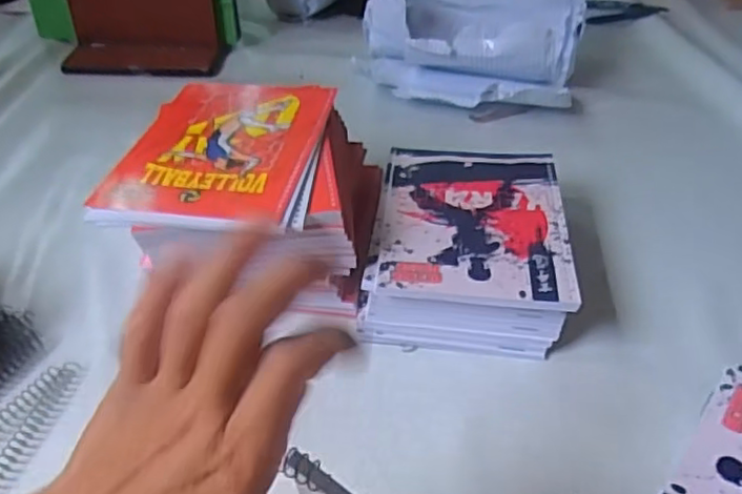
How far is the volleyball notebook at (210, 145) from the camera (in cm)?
54.2
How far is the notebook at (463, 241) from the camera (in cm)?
56.1
